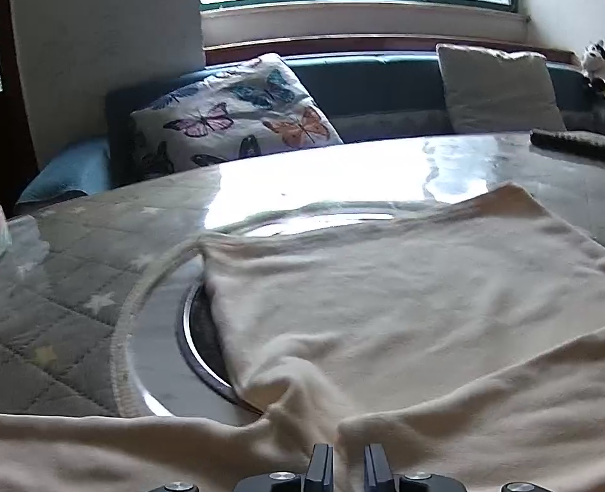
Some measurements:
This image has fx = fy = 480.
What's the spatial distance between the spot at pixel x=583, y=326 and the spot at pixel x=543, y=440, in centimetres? 10.3 centimetres
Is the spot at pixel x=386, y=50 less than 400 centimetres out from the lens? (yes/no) yes
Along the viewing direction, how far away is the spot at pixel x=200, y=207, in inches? 18.0 inches
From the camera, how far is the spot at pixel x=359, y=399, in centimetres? 20.9 centimetres
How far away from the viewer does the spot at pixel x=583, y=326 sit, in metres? 0.240 metres
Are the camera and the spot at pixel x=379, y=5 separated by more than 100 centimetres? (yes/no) yes
